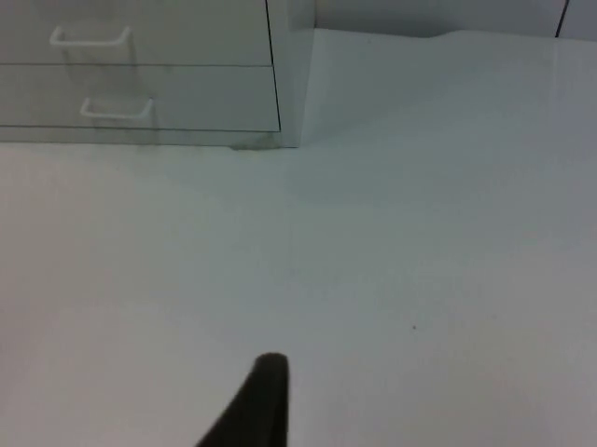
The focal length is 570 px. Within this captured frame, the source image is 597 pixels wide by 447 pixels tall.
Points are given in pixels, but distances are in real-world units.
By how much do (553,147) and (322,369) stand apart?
34.9 centimetres

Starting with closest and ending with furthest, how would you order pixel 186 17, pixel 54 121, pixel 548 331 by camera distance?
pixel 548 331 → pixel 186 17 → pixel 54 121

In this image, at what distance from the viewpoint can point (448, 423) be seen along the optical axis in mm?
402

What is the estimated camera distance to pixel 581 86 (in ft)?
2.160

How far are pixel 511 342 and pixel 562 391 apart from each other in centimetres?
4.9

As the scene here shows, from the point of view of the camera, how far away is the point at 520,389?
416 millimetres

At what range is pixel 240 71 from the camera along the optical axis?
1.740ft

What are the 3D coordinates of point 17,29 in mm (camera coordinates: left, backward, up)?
(251, -513, 189)

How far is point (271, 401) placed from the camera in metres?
0.095

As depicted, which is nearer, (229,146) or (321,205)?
(321,205)

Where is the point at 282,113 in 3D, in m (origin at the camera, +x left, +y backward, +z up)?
(0.015, -0.566, 0.127)

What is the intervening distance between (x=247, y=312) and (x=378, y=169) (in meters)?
0.211

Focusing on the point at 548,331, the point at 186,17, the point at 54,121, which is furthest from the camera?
the point at 54,121

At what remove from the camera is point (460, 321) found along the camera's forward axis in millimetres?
456

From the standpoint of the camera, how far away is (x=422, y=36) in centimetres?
77.5

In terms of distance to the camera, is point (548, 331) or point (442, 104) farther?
point (442, 104)

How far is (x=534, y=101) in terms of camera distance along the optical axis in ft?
2.105

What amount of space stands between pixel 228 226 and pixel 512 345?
0.265m

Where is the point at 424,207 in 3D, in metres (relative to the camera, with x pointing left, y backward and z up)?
(-0.121, -0.540, 0.031)

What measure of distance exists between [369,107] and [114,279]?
33.9 centimetres

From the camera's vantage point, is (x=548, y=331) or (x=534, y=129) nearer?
(x=548, y=331)

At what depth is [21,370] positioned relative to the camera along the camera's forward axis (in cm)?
44.0

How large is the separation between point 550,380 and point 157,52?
0.428 metres
